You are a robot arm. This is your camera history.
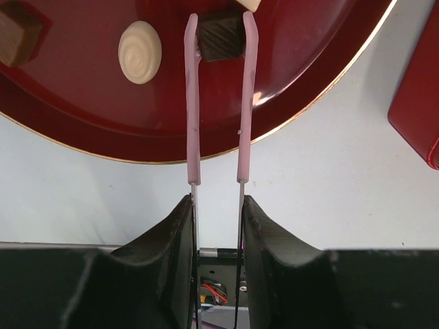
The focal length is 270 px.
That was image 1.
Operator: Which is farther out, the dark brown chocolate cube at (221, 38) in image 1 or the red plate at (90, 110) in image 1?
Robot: the red plate
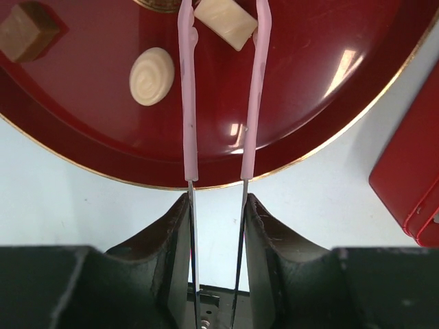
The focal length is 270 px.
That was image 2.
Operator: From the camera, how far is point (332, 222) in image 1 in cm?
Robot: 26.9 centimeters
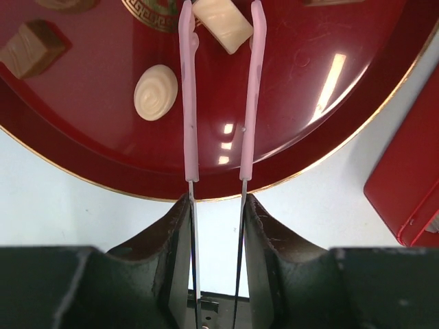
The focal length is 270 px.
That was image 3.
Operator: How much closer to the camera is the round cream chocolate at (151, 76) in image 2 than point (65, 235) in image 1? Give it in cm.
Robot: 14.3 centimeters
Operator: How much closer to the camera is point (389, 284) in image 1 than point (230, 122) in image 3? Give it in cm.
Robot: 16.6 centimeters
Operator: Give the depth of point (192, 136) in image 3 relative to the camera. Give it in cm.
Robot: 13.6 centimeters
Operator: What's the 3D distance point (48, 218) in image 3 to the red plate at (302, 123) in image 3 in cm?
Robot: 24.8 centimeters
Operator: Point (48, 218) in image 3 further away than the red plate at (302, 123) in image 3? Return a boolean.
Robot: true
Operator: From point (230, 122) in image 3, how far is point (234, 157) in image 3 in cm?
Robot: 2.8 centimeters
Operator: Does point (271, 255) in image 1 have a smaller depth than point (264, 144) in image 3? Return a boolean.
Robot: true
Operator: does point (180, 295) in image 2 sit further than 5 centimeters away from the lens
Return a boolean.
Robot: true
